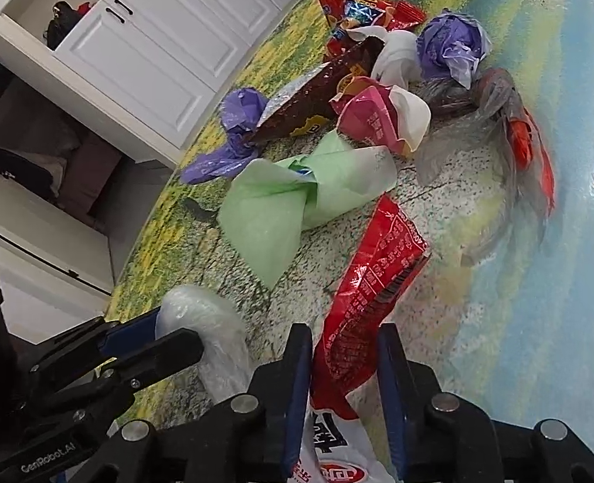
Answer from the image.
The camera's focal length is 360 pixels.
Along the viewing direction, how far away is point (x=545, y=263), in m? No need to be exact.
Around 0.11 m.
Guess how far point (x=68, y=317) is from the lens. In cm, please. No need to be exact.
Around 143 cm.
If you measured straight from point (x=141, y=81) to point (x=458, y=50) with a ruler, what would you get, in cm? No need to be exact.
Around 173 cm.
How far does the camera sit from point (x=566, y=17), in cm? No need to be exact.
Around 14 cm.
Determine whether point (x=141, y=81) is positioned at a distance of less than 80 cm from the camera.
Nope.
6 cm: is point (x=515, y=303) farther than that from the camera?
Yep.
